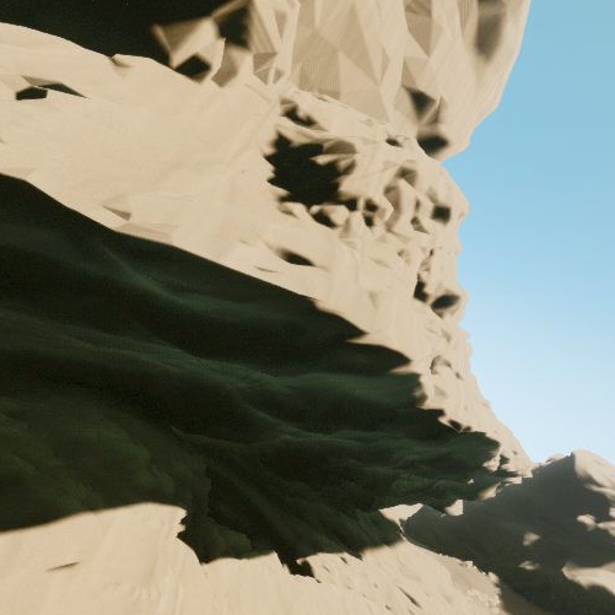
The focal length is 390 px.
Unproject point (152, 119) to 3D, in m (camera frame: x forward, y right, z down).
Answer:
(6.40, -2.60, -3.17)

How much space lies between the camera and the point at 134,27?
7.58 meters

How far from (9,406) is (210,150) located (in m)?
8.47

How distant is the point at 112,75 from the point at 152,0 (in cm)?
192

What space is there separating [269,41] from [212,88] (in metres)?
1.76

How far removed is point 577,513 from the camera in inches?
2052

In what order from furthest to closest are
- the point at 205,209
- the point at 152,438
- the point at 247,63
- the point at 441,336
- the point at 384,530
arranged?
1. the point at 384,530
2. the point at 152,438
3. the point at 441,336
4. the point at 247,63
5. the point at 205,209

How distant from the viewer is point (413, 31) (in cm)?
1819

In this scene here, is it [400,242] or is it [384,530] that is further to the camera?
[384,530]

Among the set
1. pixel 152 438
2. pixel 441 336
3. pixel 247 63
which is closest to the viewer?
pixel 247 63

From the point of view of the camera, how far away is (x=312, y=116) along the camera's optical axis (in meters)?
11.4

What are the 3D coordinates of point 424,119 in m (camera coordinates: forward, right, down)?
(20.95, 6.30, -10.20)

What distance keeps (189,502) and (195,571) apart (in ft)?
5.34

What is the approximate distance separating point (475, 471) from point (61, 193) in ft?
59.9

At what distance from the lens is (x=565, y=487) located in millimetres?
56107

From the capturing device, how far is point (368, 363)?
695 cm

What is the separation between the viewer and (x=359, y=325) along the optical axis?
5.86 metres

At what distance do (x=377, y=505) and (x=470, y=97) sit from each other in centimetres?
2296

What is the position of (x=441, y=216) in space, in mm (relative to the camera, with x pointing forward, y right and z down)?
(11850, 4033, -2771)

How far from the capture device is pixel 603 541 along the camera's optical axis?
46.7 metres

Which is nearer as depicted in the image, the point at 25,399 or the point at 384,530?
the point at 25,399

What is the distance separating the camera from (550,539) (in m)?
50.0

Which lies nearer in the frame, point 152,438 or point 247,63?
point 247,63
